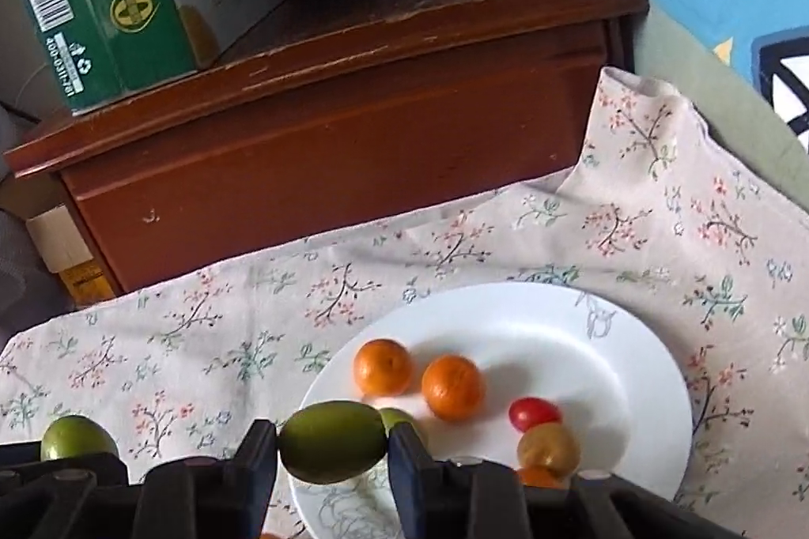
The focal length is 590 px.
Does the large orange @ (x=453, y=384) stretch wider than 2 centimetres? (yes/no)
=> yes
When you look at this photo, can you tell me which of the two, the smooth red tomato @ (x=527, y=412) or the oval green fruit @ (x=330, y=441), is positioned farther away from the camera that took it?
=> The smooth red tomato sits farther back.
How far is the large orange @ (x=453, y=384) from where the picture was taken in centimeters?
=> Maybe 28.5 centimetres.
